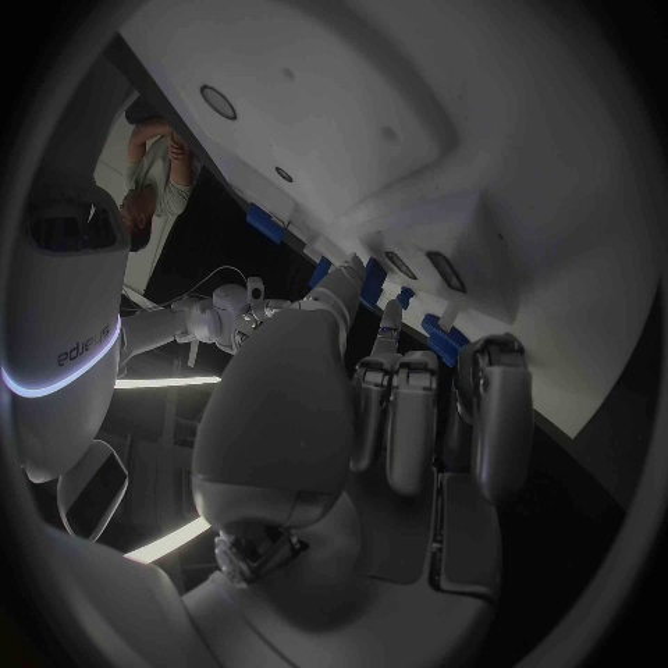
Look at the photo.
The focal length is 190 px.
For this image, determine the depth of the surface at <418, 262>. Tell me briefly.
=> The camera is separated from the surface at <418, 262> by 3.5 inches.
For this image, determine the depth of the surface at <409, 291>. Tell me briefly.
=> The camera is separated from the surface at <409, 291> by 6.5 inches.
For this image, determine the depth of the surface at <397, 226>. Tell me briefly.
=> The camera is separated from the surface at <397, 226> by 2.9 inches.
